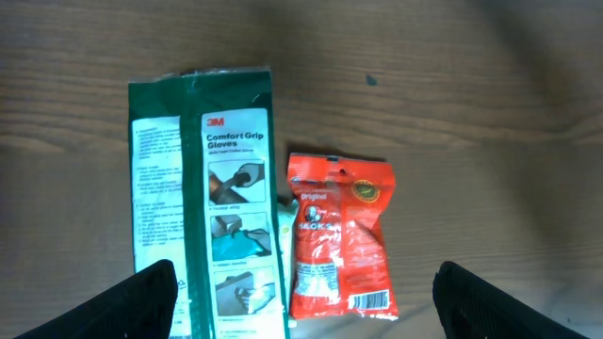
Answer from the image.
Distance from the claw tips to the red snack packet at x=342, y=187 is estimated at 8.3 inches.
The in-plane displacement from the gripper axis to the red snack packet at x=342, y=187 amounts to 1.5 inches to the right and 3.0 inches down.
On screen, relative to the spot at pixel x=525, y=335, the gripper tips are higher.
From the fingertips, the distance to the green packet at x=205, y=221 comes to 7.5 inches.
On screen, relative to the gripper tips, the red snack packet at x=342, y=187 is higher.
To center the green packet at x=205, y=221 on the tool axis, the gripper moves 3.4 inches to the left and 3.4 inches down.
